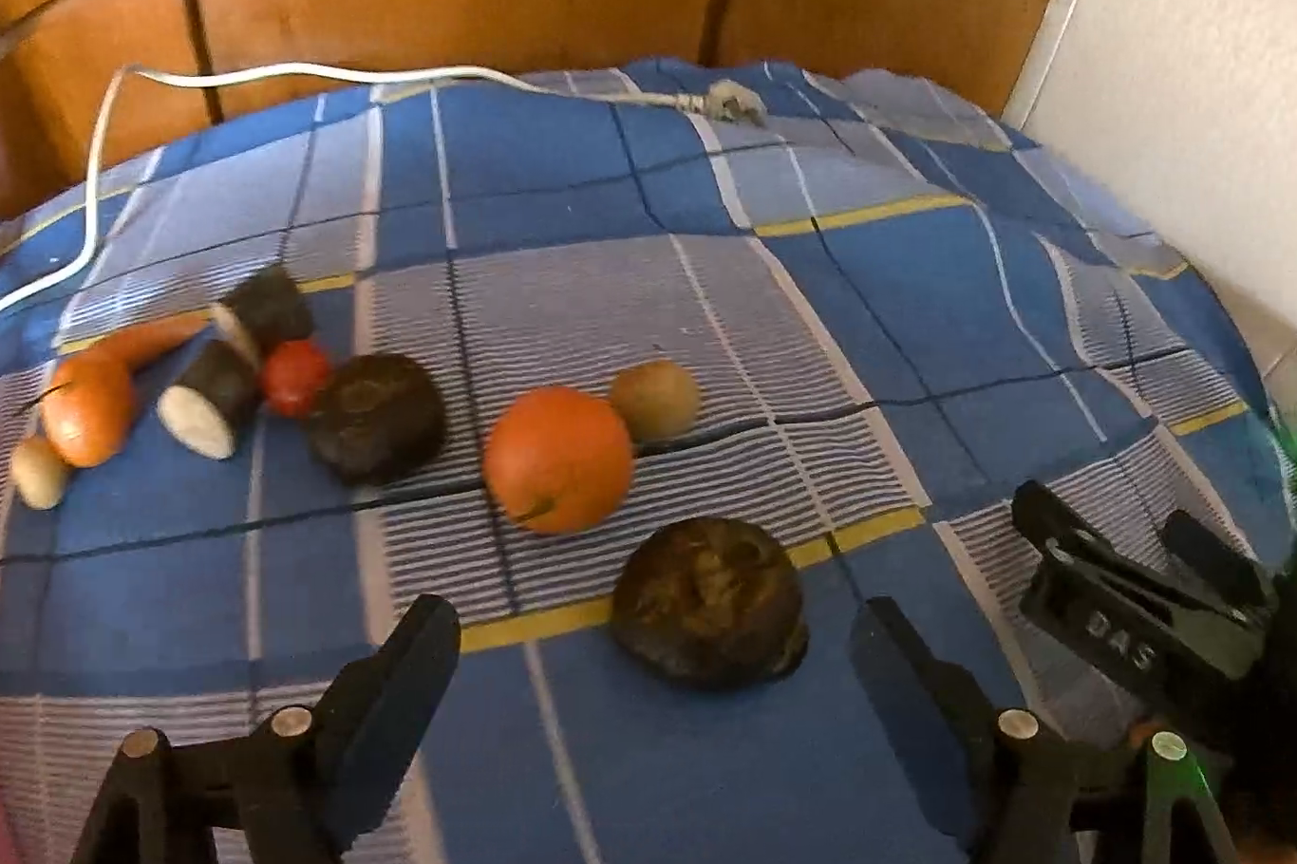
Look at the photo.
**How far does the red tomato lie from the point of view of this shot?**
15.8 centimetres

**Depth reading at the plug?**
31.0 centimetres

**At what distance from the camera does the blue checked cloth appear?**
22.9 centimetres

**Please report the distance between the lens and the dark brown wrinkled fruit at (707, 601).**
13.0 centimetres

**Length of the straight line joining the blue checked cloth at (755, 311) and the small tan fruit at (655, 399)?**
8.0 centimetres

